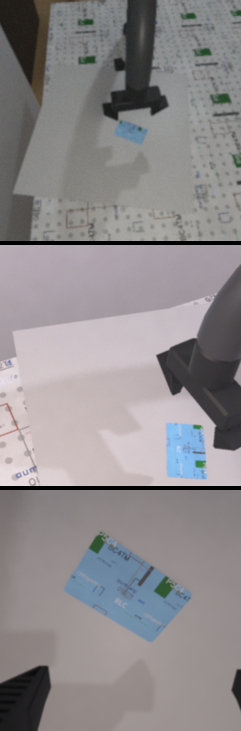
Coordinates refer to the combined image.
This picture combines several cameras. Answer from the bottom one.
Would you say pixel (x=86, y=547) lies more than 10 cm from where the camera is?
yes

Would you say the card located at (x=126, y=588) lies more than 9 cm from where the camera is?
yes

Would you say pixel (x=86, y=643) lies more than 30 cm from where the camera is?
no

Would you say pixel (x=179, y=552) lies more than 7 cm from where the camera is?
yes

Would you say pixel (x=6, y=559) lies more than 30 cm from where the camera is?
no

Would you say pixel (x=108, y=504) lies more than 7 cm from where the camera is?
yes

